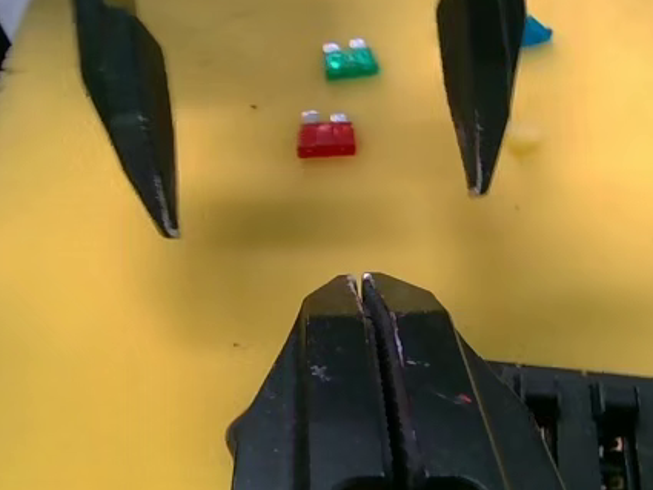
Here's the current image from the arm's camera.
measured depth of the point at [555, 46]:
8 inches
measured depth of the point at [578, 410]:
5 inches
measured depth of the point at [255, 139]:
7 inches
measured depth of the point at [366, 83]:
8 inches
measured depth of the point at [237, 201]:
7 inches
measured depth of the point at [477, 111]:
5 inches
